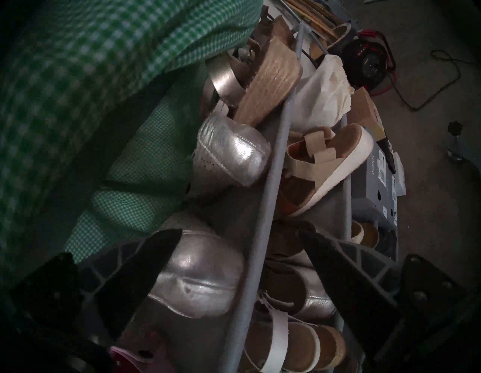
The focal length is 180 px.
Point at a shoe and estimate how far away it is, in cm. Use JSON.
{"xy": [318, 162], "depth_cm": 28.8}
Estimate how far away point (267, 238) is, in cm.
15.7
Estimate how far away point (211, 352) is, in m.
0.131
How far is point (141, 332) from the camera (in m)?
0.201
